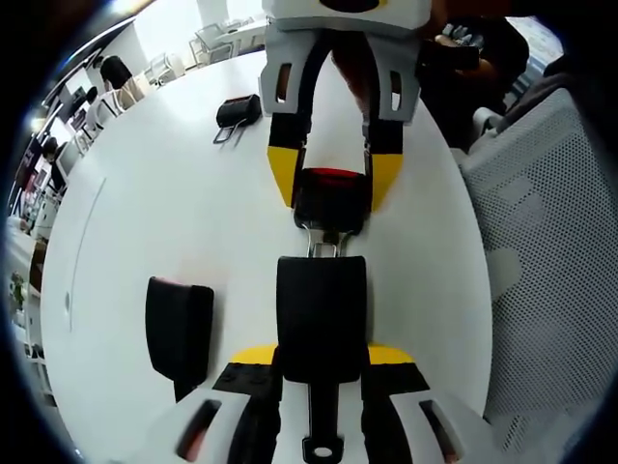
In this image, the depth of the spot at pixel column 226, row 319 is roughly 5.1in.
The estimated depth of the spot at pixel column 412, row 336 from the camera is 4.9in.
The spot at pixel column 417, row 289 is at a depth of 5.3in.
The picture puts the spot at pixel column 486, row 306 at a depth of 5.0in.
